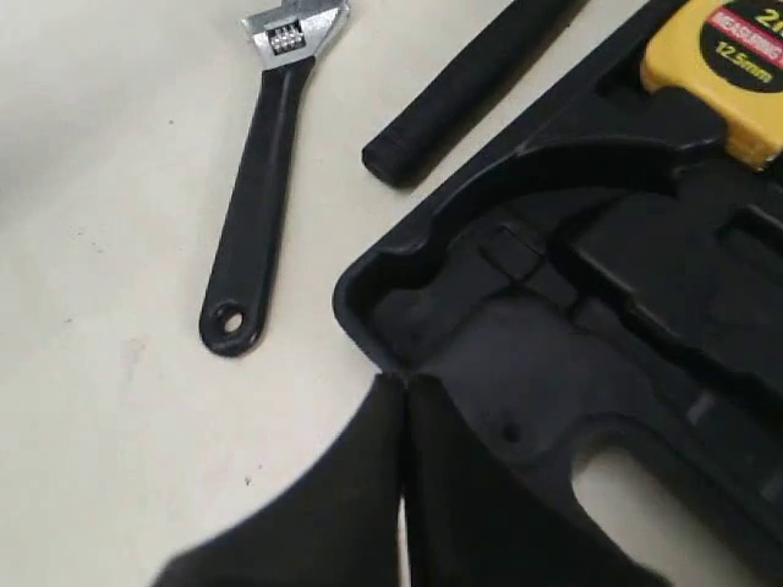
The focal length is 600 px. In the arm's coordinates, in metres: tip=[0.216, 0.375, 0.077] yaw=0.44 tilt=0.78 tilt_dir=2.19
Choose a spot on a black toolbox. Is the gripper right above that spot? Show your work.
Black toolbox: at (357, 292)
Spot straight below the gripper: (433, 475)
Gap right in the image: about -0.023 m
Gap up in the image: about 0.058 m
Image right, in the arm's axes = (cos(yaw), sin(yaw)) = (cos(0.44), sin(0.44)) = (0.905, 0.426)
Image up, in the arm's axes = (-sin(yaw), cos(yaw)) = (-0.426, 0.905)
Move = gap right * image right + gap up * image up = -0.023 * (0.905, 0.426) + 0.058 * (-0.426, 0.905) = (-0.046, 0.043) m
New position = tip + move = (0.216, 0.375) + (-0.046, 0.043) = (0.170, 0.418) m
Length of the move = sqrt((-0.046)^2 + 0.043^2) = 0.063 m
Lined up (within 0.02 m)? 0.063 >= 0.02, so no
